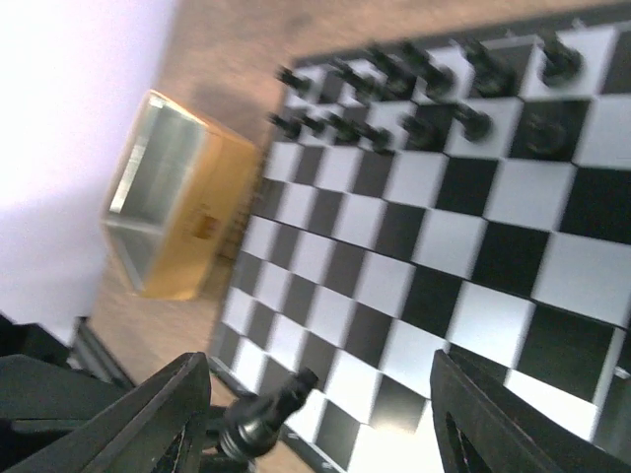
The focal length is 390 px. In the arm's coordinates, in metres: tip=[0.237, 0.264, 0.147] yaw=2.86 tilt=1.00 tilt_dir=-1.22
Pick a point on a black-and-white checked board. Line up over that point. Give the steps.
Black-and-white checked board: at (483, 250)
Where the gripper would land: (493, 367)
Gap right in the image ≈ 0.003 m
Gap up in the image ≈ 0.056 m
Image right, in the arm's axes = (cos(yaw), sin(yaw)) = (cos(2.86), sin(2.86)) = (-0.961, 0.278)
Image up, in the arm's axes = (-sin(yaw), cos(yaw)) = (-0.278, -0.961)
Move = gap right * image right + gap up * image up = 0.003 * (-0.961, 0.278) + 0.056 * (-0.278, -0.961) = (-0.018, -0.053) m
New position = tip + move = (0.237, 0.264) + (-0.018, -0.053) = (0.219, 0.211) m
Length of the move = sqrt((-0.018)^2 + (-0.053)^2) = 0.056 m
Lined up already (within 0.02 m)? 0.056 >= 0.02, so no
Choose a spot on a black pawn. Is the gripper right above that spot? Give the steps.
Black pawn: at (476, 122)
Where the gripper would land: (493, 367)
Gap right in the image ≈ 0.012 m, ignoring height (the point only appears left of the landing spot because of the viewpoint)
Gap up in the image ≈ 0.120 m
Image right, in the arm's axes = (cos(yaw), sin(yaw)) = (cos(2.86), sin(2.86)) = (-0.961, 0.278)
Image up, in the arm's axes = (-sin(yaw), cos(yaw)) = (-0.278, -0.961)
Move = gap right * image right + gap up * image up = 0.012 * (-0.961, 0.278) + 0.120 * (-0.278, -0.961) = (-0.045, -0.112) m
New position = tip + move = (0.237, 0.264) + (-0.045, -0.112) = (0.192, 0.152) m
Length of the move = sqrt((-0.045)^2 + (-0.112)^2) = 0.121 m
Lined up (within 0.02 m)? 0.121 >= 0.02, so no
